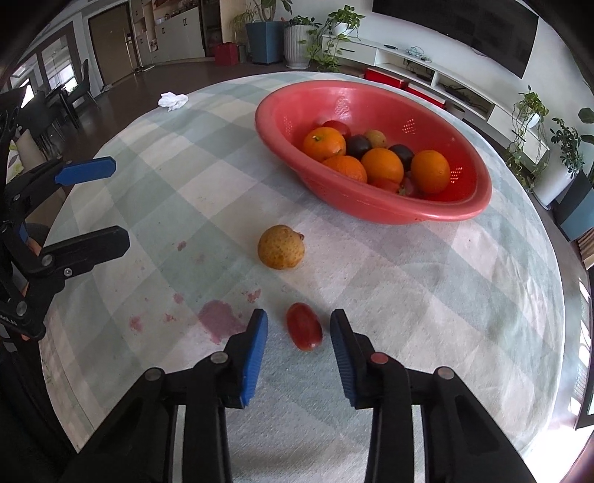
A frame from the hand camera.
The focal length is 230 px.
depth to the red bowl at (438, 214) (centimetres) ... 9.8
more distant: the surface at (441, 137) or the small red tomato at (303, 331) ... surface at (441, 137)
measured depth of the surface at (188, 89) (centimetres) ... 151.2
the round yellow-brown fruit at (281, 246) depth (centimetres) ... 12.7
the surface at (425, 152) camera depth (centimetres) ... 16.1
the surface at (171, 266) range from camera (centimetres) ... 14.3
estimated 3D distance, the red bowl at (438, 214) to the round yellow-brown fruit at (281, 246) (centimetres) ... 8.7
